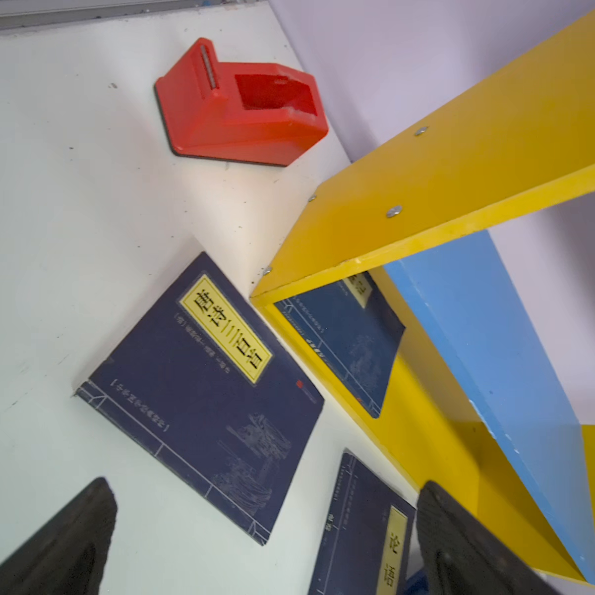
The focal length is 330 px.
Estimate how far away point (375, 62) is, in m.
0.45
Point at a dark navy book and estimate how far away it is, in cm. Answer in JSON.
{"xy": [198, 385], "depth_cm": 26.3}
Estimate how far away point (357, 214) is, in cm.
28.5
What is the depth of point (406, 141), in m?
0.32
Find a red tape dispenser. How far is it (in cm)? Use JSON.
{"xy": [237, 110], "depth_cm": 27.7}
